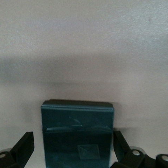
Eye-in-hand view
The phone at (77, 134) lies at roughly 12.9 centimeters from the camera.
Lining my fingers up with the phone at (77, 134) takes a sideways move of 0.6 centimeters to the right.
